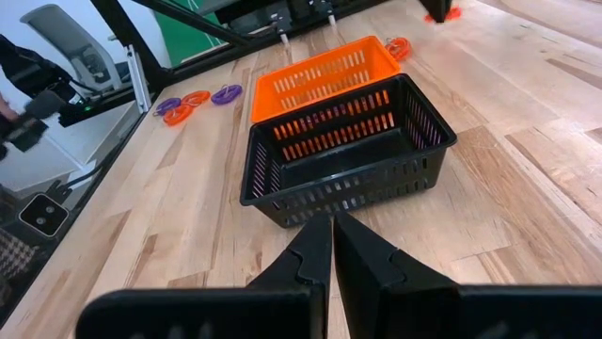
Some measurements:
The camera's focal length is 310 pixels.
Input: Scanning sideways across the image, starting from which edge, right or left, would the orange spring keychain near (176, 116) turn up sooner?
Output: left
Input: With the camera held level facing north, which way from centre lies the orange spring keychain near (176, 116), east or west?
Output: west
